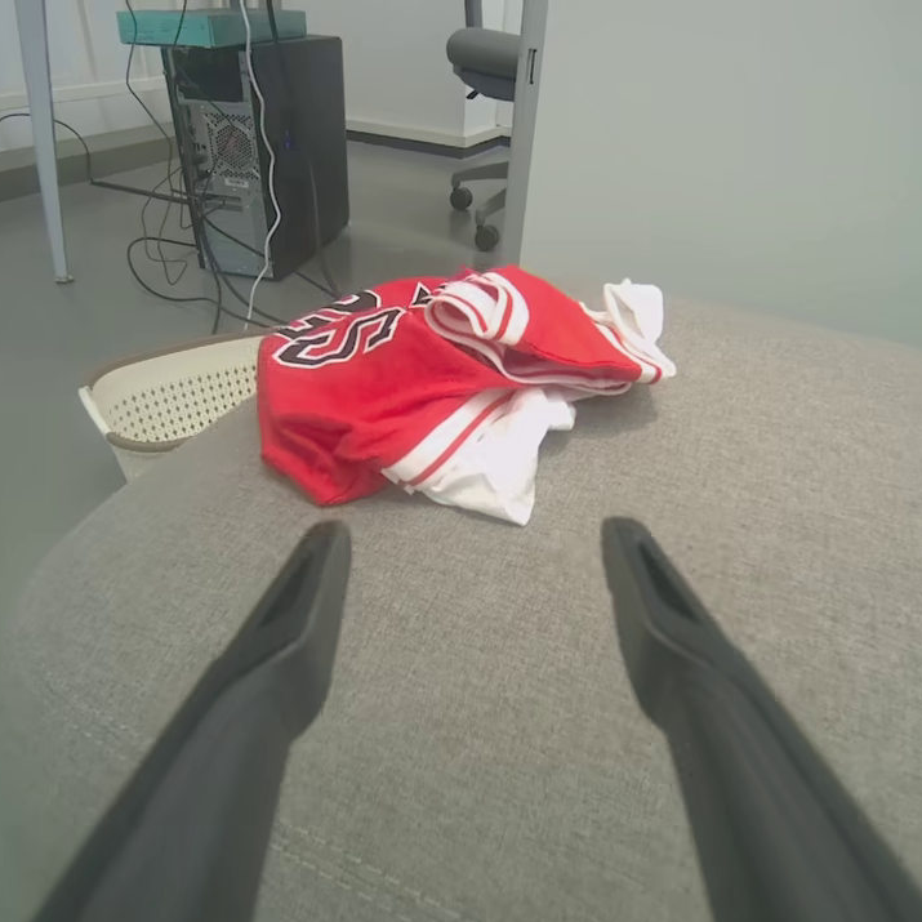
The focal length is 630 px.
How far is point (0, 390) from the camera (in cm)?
105.4
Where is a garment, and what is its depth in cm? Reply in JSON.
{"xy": [433, 374], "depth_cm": 28.4}
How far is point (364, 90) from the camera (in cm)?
252.6
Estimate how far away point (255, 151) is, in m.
1.181
